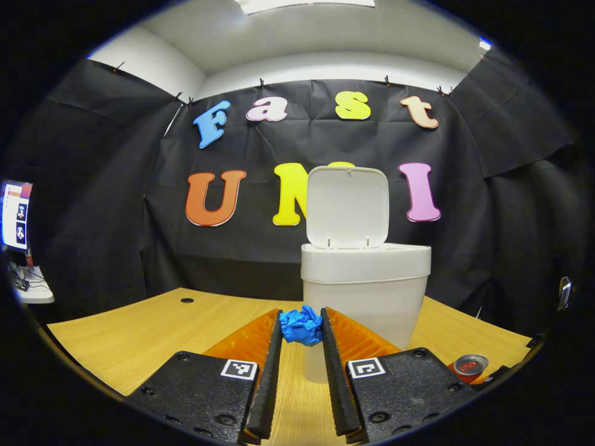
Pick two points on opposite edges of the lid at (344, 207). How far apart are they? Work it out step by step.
Actual span: about 17.9 cm
Opposite edges: (307, 207), (388, 207)
Apparent span = 388 - 307 = 81 px
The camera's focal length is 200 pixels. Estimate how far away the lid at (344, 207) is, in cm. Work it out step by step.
Distance = focal length * actual span / apparent span = 200 * 17.9 / 81 = 44.2 cm
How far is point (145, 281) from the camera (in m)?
0.69
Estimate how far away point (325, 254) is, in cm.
24.0
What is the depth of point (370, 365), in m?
0.06
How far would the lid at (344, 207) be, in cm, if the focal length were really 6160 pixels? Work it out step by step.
Distance = focal length * actual span / apparent span = 6160 * 17.9 / 81 = 1361.3 cm
